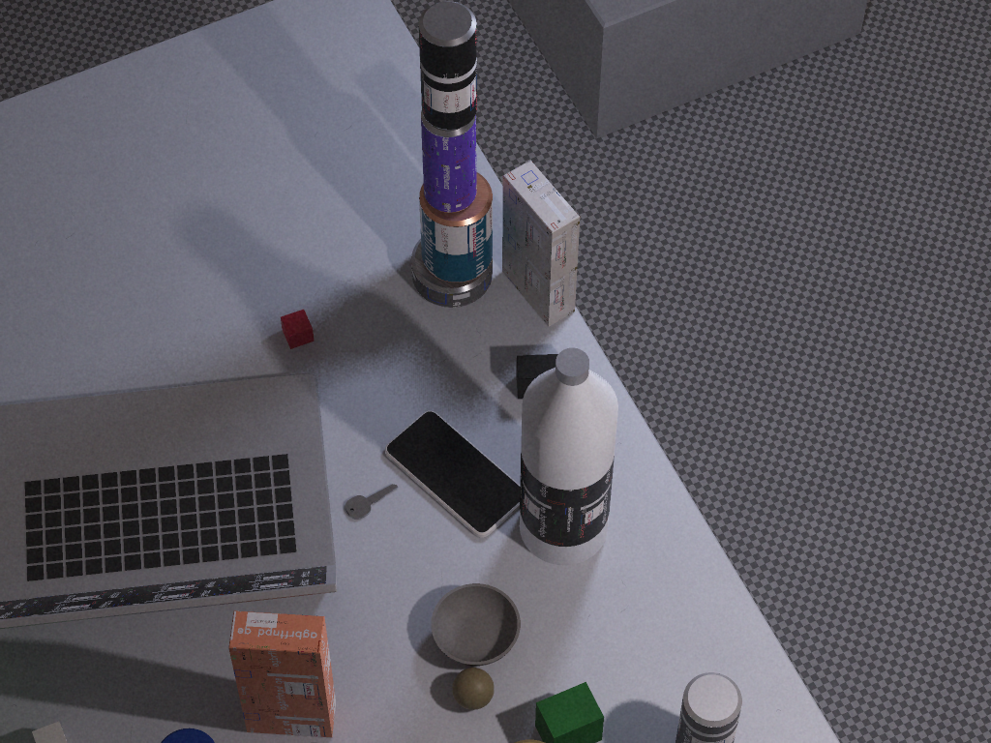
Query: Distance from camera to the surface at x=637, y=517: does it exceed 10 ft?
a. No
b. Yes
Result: a.
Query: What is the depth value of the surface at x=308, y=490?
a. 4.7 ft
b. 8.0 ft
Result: b.
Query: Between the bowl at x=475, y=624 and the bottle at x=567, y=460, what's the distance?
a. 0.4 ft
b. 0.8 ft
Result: b.
